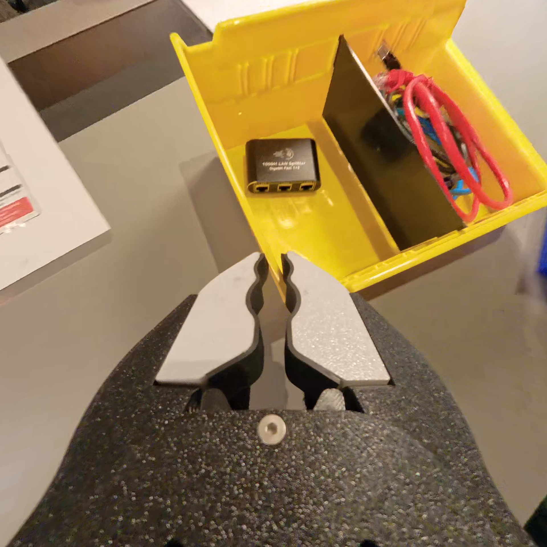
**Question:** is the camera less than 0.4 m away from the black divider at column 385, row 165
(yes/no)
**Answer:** yes

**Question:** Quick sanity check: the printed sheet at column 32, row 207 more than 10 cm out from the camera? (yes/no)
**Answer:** yes

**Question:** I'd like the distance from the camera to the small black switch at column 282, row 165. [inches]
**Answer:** I'd estimate 9.2 in.

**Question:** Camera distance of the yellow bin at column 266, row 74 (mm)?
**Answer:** About 199 mm.

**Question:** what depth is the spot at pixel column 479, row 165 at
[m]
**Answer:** Looks like 0.237 m.

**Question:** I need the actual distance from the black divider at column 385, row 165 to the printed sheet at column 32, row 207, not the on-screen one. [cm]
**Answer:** It's about 34.9 cm.

